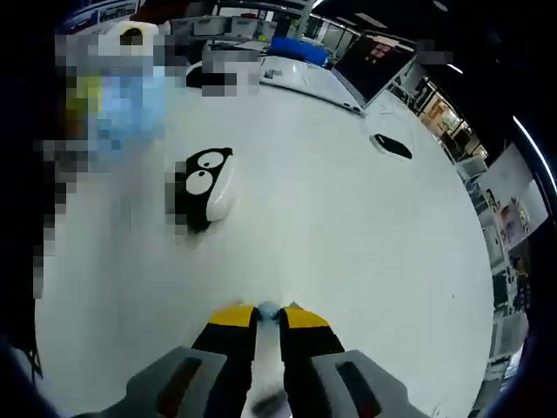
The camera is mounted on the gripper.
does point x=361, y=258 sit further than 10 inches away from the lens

no

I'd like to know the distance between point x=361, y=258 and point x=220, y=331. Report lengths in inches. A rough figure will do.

6 inches

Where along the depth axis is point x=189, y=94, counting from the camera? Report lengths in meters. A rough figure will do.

0.23 meters

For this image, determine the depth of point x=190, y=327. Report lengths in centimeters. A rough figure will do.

10 centimeters

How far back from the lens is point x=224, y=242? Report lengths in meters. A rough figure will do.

0.14 meters

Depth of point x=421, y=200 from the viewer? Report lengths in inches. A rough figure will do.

10 inches

